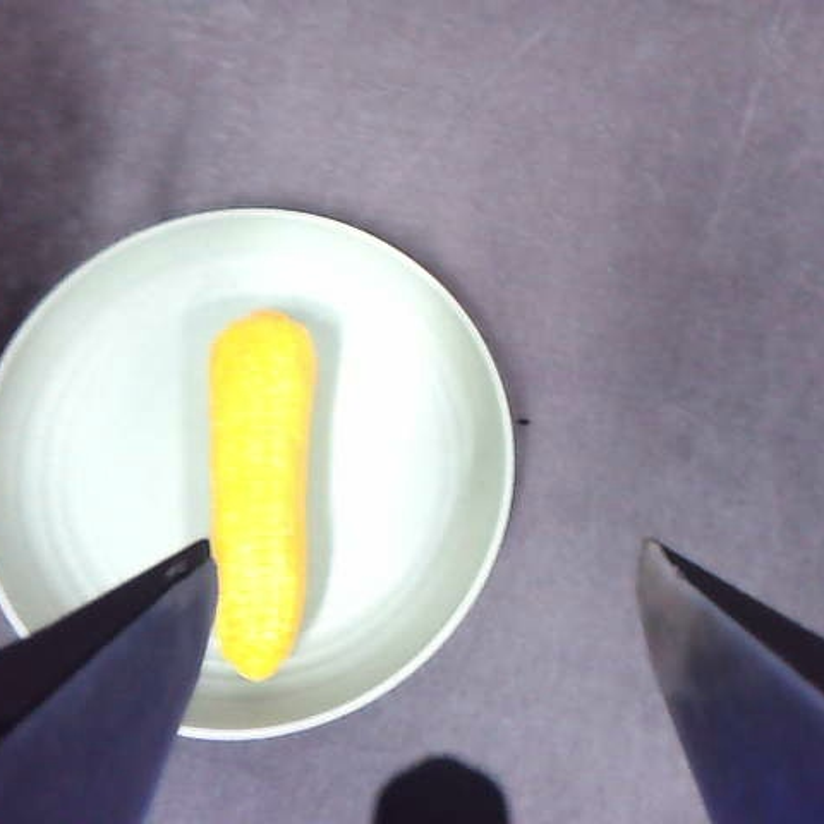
Q: Quick check: fingertips to the corn near (x=261, y=488), along the approach axis, how far?
A: 13.0cm
Q: lateral offset of the corn near (x=261, y=488) from the gripper fingers?
A: 5.9cm left
